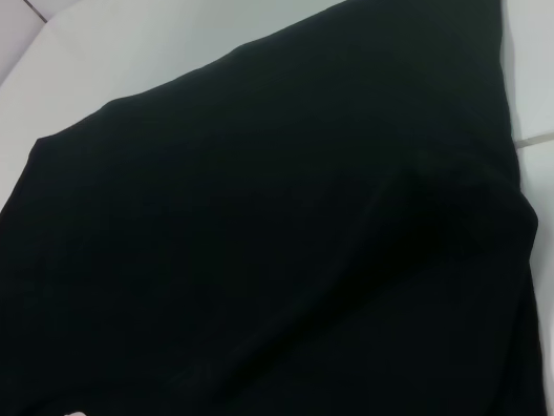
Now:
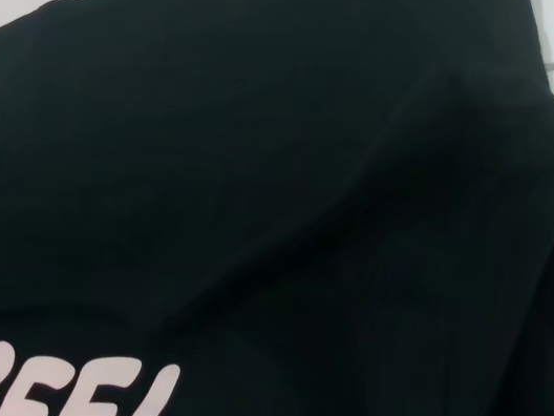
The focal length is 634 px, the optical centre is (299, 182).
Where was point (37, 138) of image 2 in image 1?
[102, 226]
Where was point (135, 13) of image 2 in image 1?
[181, 108]
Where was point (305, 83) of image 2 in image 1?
[319, 167]
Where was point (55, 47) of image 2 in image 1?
[116, 143]
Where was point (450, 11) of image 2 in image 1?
[438, 96]
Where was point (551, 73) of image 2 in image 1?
[520, 149]
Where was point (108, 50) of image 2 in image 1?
[159, 144]
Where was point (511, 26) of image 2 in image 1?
[488, 108]
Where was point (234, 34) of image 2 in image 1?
[261, 124]
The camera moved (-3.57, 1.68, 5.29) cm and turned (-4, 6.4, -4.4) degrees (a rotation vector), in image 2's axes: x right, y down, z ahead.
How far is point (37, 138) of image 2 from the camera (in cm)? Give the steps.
Match in image 1: (102, 226)
Lens distortion: small
Corrected for the turn = (102, 226) rotated by (4, -6.4, 4.4) degrees = (20, 164)
Parallax in y = 164 − 138 = 26 px
Pixels from centre = 164 − 182 = -18 px
Depth = (focal length × move down − pixels from centre × move ahead) ÷ parallax = (634 × 1.68 − (-18) × 5.29) ÷ 26 = (1065.12 − (-95.22)) ÷ 26 = 1160.34 ÷ 26 = 44.6 cm
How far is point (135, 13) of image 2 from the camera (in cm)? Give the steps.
Match in image 1: (181, 108)
Lens distortion: small
Corrected for the turn = (181, 108) rotated by (4, -6.4, 4.4) degrees = (112, 48)
Parallax in y = 48 − 13 = 35 px
Pixels from centre = 48 − 182 = -134 px
Depth = (focal length × move down − pixels from centre × move ahead) ÷ parallax = (634 × 1.68 − (-134) × 5.29) ÷ 35 = (1065.12 − (-708.86)) ÷ 35 = 1773.98 ÷ 35 = 50.7 cm
